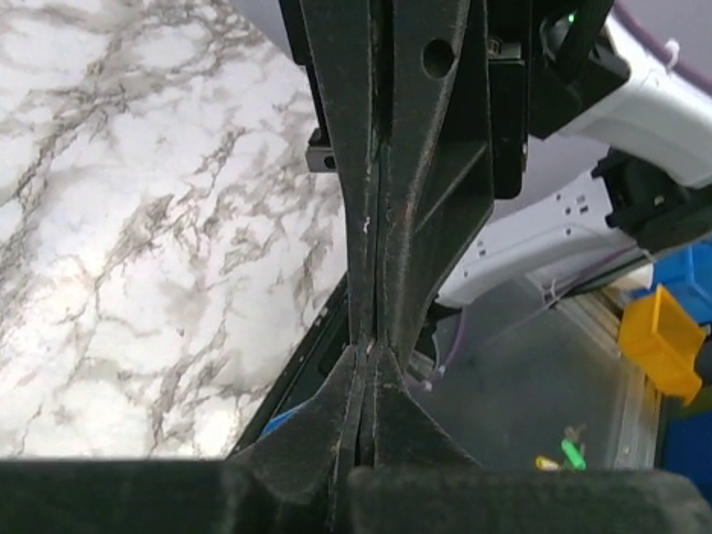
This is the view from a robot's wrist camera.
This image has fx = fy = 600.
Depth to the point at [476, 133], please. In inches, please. Its depth is about 7.3 inches.
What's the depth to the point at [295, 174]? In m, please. Somewhere near 0.767 meters.
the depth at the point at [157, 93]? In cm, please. Roughly 70.0 centimeters from the viewpoint.
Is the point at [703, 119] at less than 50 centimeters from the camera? yep
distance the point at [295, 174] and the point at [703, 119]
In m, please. Just about 0.502 meters.
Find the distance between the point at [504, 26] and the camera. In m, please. 0.178 meters, roughly.
